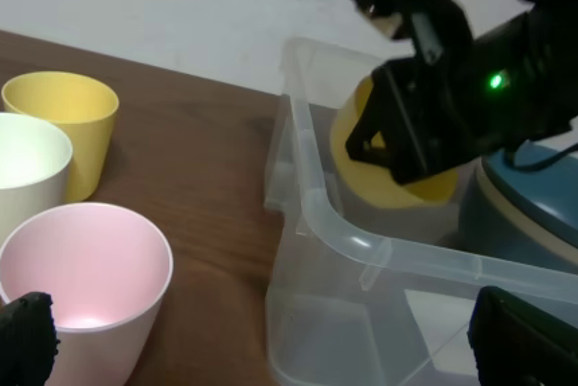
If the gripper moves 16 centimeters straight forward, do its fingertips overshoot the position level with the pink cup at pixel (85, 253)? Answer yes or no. Yes.
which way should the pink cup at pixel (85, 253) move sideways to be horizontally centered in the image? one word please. Right.
